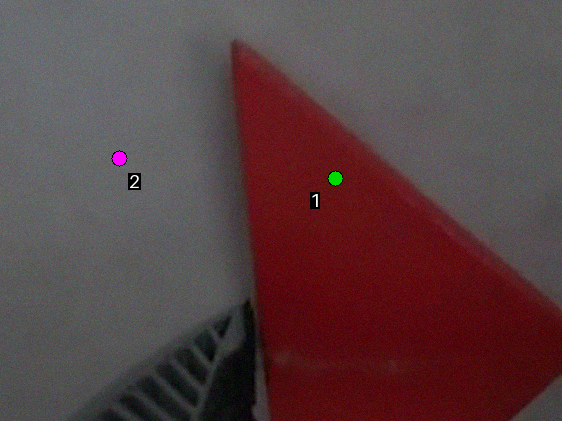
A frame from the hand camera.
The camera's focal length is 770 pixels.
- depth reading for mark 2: 10.8 centimetres.
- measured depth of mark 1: 10.7 centimetres.
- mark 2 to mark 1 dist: 3.1 centimetres.
